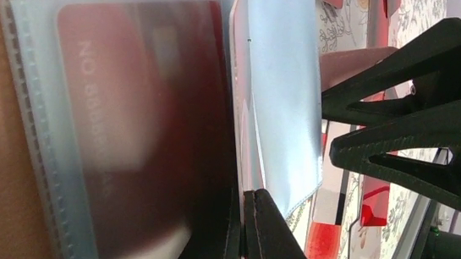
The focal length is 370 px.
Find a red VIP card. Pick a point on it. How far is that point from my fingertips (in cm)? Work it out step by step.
Where the fingertips would meet: pixel (243, 209), depth ~ 9.5 cm
Red VIP card: pixel (141, 48), depth ~ 7.8 cm
Ahead = object depth - fingertip depth = 7.8 - 9.5 = -1.7 cm
Right of the fingertips ~ -2.2 cm
Down from the fingertips ~ -4.0 cm
Total distance = sqrt(ahead**2 + right**2 + down**2) = sqrt((-1.7)**2 + (-2.2)**2 + (-4.0)**2) = 4.9 cm
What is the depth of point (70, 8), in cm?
6.5
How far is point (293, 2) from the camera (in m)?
0.142
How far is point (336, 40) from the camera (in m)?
0.209
